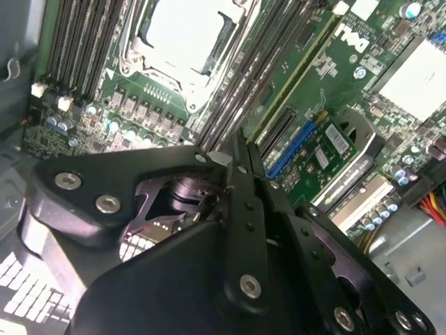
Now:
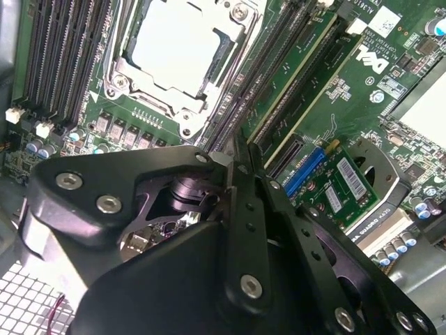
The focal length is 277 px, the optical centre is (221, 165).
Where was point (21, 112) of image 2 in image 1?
[45, 86]
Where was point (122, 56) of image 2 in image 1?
[137, 35]
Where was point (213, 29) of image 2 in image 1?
[218, 12]
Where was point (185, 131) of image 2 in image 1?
[191, 106]
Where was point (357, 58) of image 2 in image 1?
[342, 38]
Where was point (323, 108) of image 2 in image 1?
[313, 83]
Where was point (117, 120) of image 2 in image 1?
[130, 95]
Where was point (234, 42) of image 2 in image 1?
[236, 24]
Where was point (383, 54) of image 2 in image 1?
[364, 35]
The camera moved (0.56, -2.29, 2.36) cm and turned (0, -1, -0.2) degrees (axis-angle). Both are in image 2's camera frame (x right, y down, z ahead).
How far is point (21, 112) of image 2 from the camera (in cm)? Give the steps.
In image 1: (45, 86)
Lens distortion: small
Corrected for the turn = (45, 86) rotated by (0, 1, 0.2) degrees = (52, 86)
Parallax in x = 52 - 21 = 31 px
Pixels from centre = 52 - 221 = -169 px
Depth = (focal length * move right - pixels from centre * move ahead) / parallax = (277 * 0.56 - (-169) * 2.36) / 31 = (155.12 - (-398.84)) / 31 = 553.96 / 31 = 17.9 cm
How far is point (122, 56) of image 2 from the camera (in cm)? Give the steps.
In image 1: (137, 35)
Lens distortion: small
Corrected for the turn = (137, 35) rotated by (0, 1, 0.2) degrees = (143, 35)
Parallax in x = 143 - 122 = 21 px
Pixels from centre = 143 - 221 = -78 px
Depth = (focal length * move right - pixels from centre * move ahead) / parallax = (277 * 0.56 - (-78) * 2.36) / 21 = (155.12 - (-184.08)) / 21 = 339.2 / 21 = 16.2 cm
